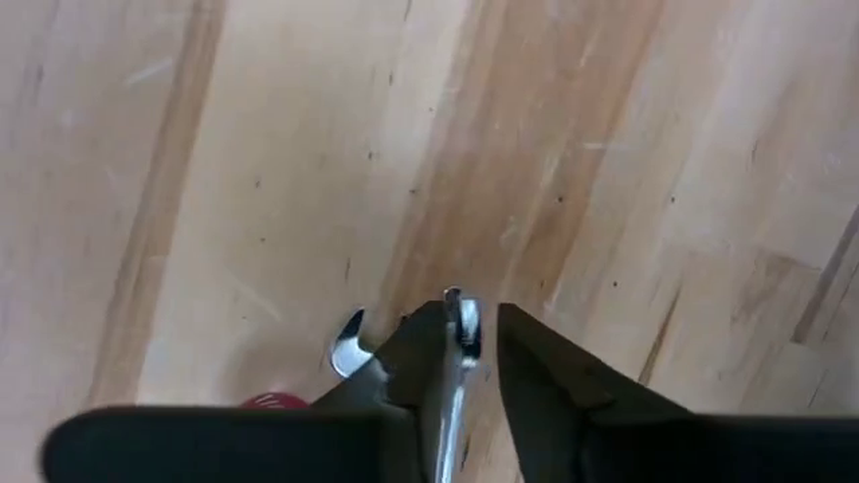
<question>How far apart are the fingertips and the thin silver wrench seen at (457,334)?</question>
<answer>0.007 meters</answer>
